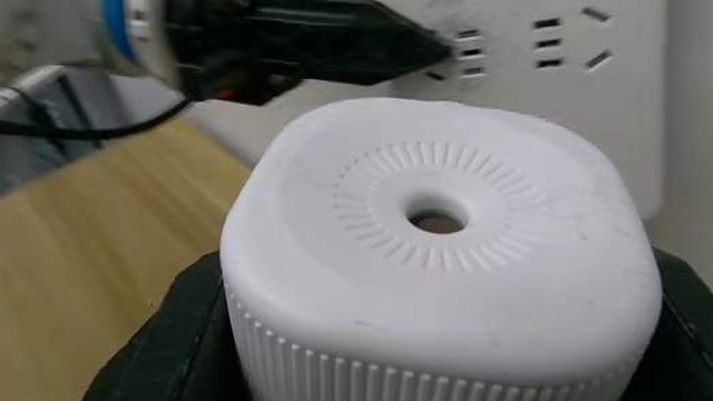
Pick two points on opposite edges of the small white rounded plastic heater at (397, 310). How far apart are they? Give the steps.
True size ≈ 5.0 cm
Endpoints: (228, 302), (655, 323)
Size in the image = √((655 − 228)² + (323 − 302)²) = 428 px
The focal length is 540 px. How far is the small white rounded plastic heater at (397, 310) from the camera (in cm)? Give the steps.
Depth = focal length × true size / size in the image = 540 × 5.0 / 428 = 6.3 cm
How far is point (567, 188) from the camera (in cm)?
7.8
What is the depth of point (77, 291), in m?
0.432
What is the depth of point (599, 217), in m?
0.072
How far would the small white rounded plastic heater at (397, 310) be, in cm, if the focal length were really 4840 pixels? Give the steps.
Depth = focal length × true size / size in the image = 4840 × 5.0 / 428 = 56.5 cm
